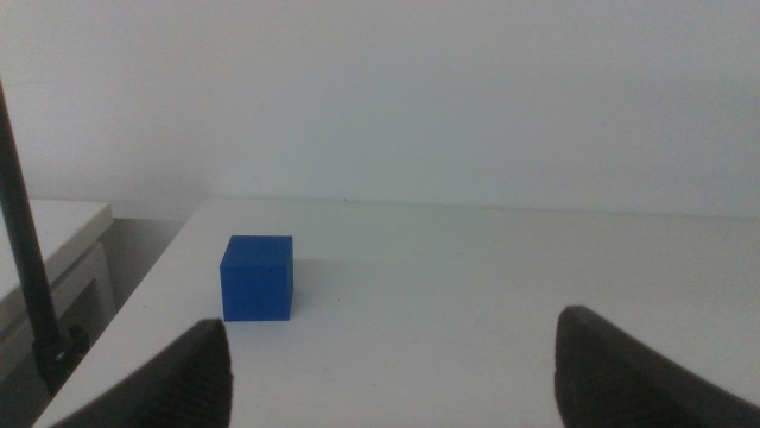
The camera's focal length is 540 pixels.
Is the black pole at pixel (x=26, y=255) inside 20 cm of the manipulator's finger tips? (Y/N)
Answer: N.
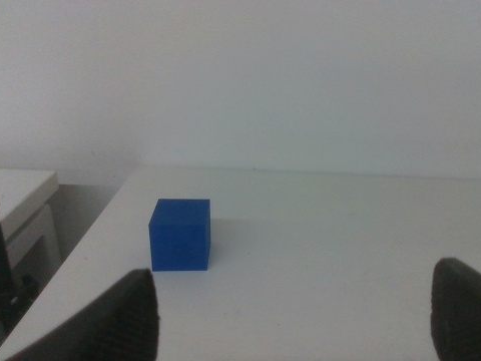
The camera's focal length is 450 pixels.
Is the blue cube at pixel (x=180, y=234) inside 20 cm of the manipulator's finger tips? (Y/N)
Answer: N.
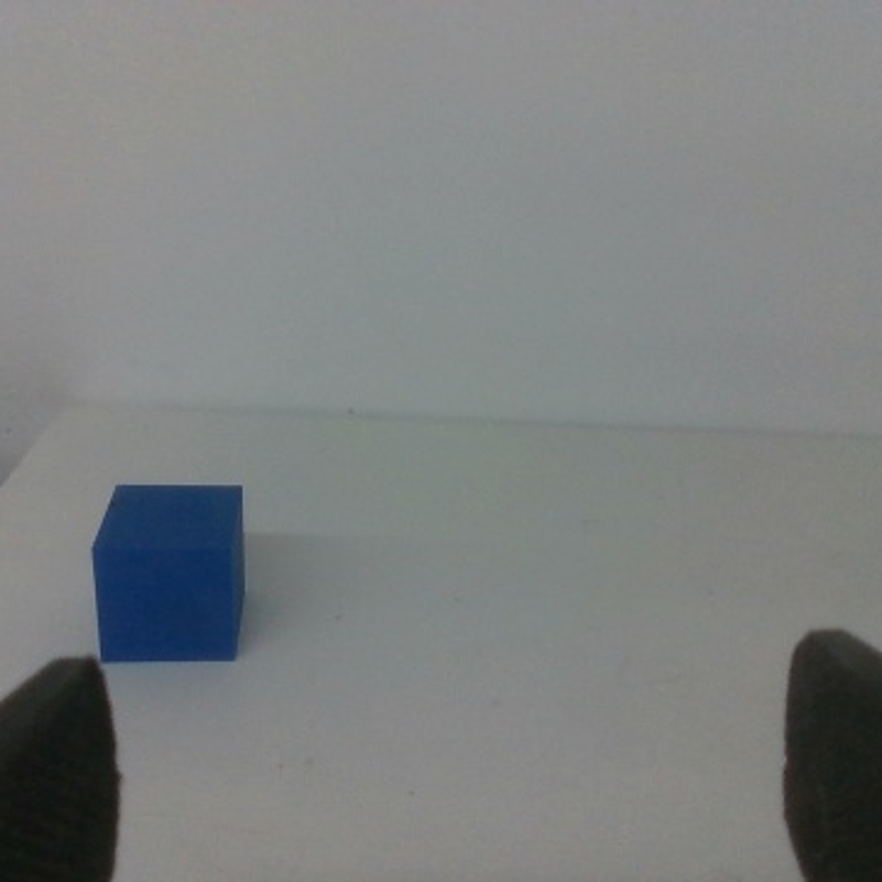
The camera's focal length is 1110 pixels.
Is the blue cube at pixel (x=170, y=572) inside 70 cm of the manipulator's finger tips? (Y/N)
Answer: Y.
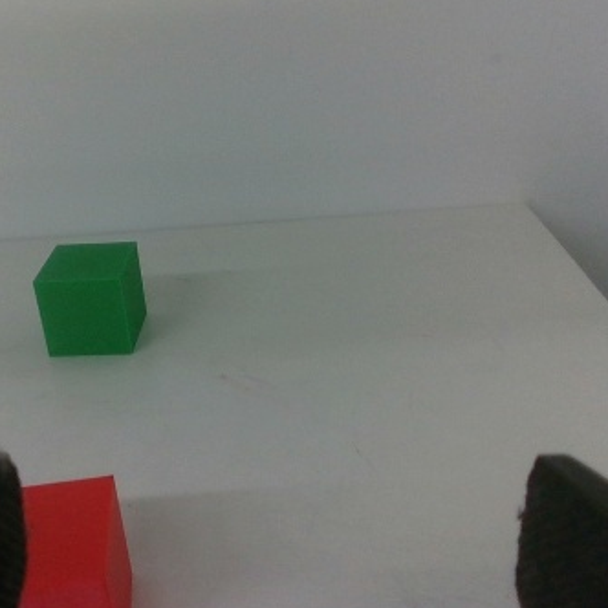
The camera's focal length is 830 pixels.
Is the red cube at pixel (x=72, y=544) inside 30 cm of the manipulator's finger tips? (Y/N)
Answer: Y.
